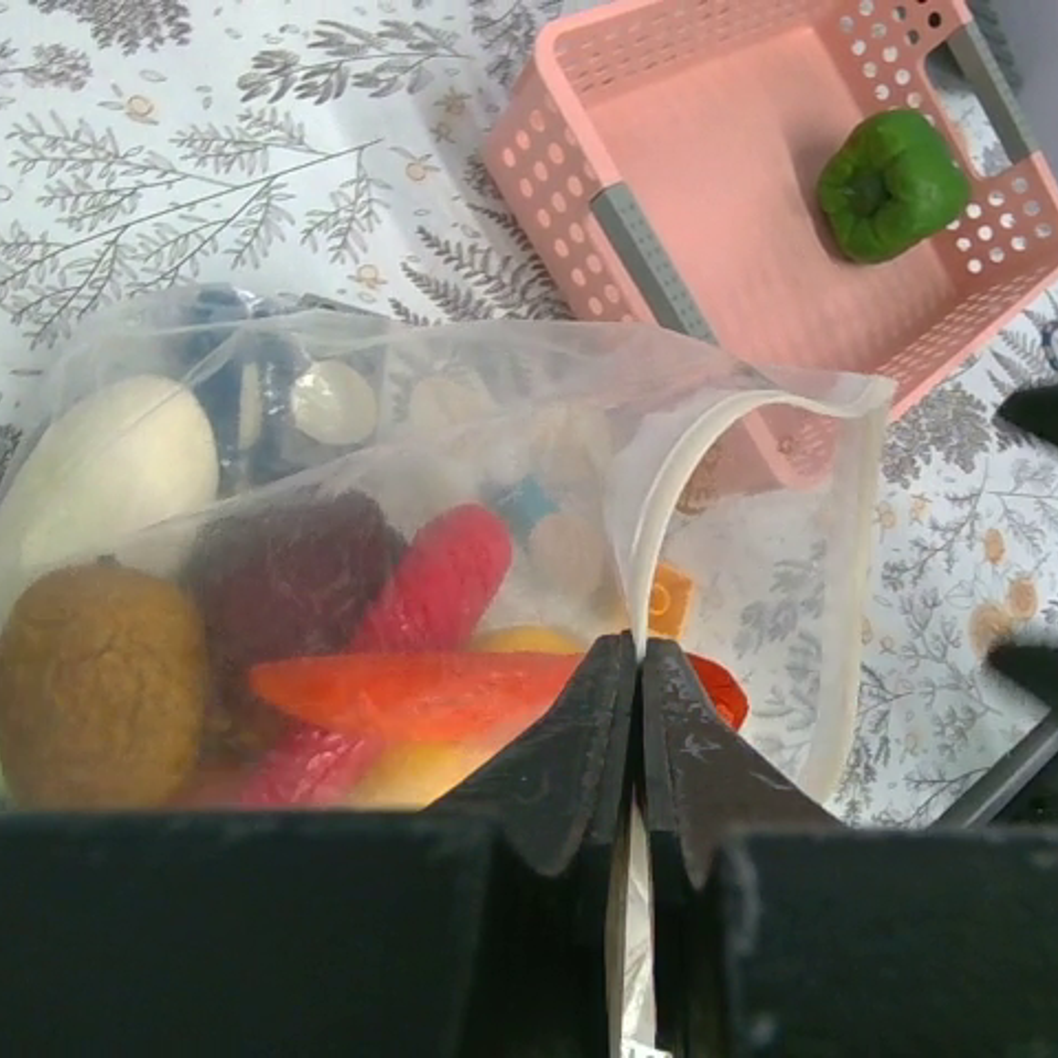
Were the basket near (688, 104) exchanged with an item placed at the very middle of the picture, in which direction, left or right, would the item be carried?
right
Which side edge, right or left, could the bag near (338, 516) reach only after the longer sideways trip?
right
